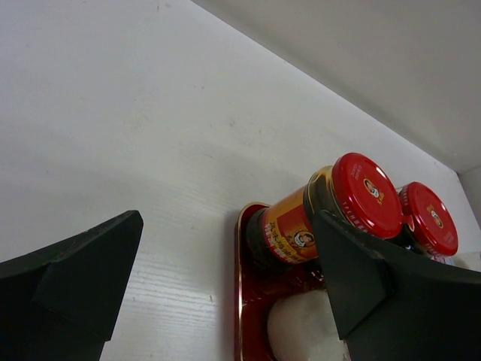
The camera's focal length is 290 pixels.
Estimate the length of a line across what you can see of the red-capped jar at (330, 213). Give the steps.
Actual size ≈ 13.0 cm
Endpoints: (251, 251), (392, 185)
Size in the image = √((392 − 251)² + (251 − 185)²) = 156 px
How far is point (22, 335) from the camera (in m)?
0.070
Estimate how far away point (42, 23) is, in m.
0.286
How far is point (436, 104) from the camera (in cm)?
61.0
